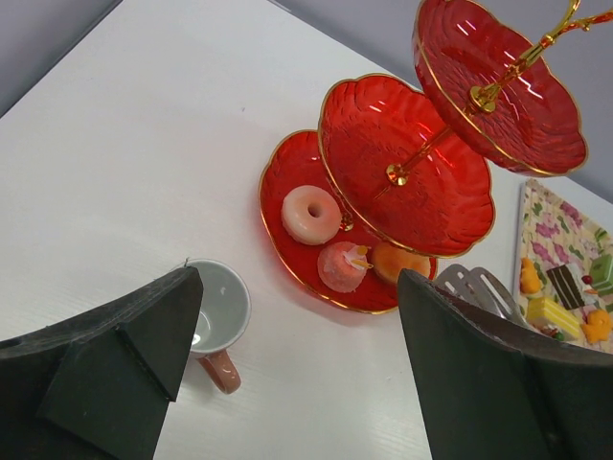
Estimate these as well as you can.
Right now, the cup is 16.9 cm from the gripper tips.
With respect to the fingers, the orange bun is located on the right.
Straight-line range from the fingertips to the pink doughnut at pixel <311, 216>: 26.1 cm.
The approach depth from the fingertips to the orange bun is about 16.4 cm.
